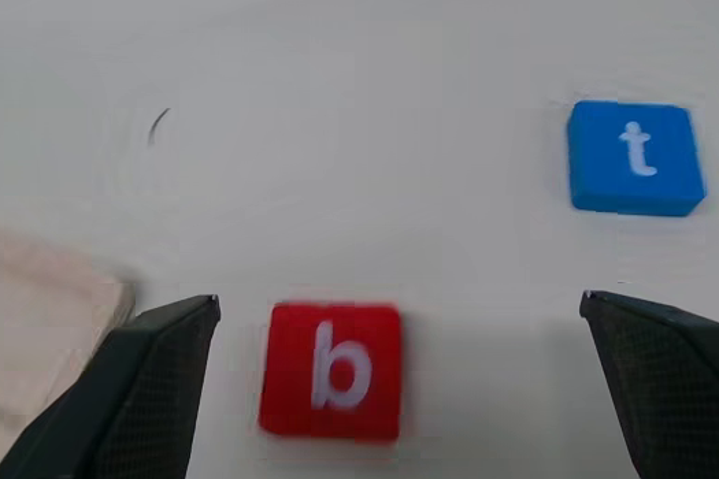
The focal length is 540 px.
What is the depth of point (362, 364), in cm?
12.4
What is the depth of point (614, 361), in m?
0.094
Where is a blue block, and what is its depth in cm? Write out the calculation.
Pixel: (633, 158)
Opposite edges: (570, 158), (696, 158)
Span in pixels = 696 - 570 = 126 px
Physical span ≈ 3.2 cm
Depth = focal length * physical span / span in pixels = 540 * 3.2 / 126 = 13.7 cm
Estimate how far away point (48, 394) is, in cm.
13.3
